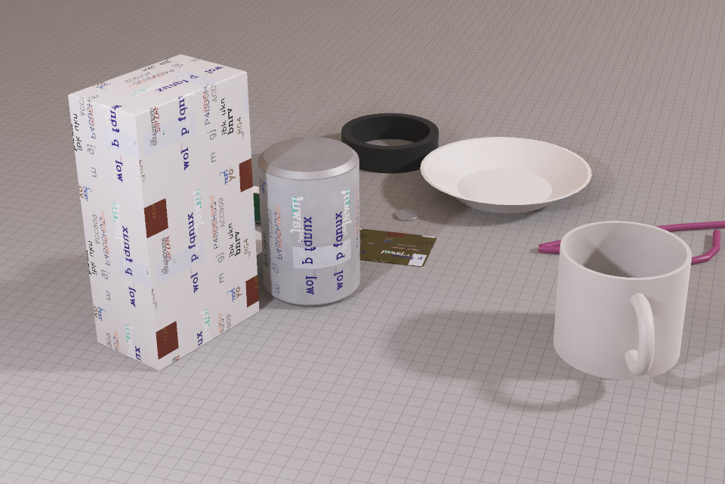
The range from the camera to the spot at (x=118, y=466) is 76.5 cm.
Taking the box located at (x=167, y=206) as the reference, the card located at (x=395, y=247) is farther away by 20.1 cm.
Of the spot at (x=608, y=277) and the spot at (x=711, y=218), the camera is closer to the spot at (x=608, y=277).
From where the picture was taken, the coin located at (x=407, y=215) is about 107.4 cm away.
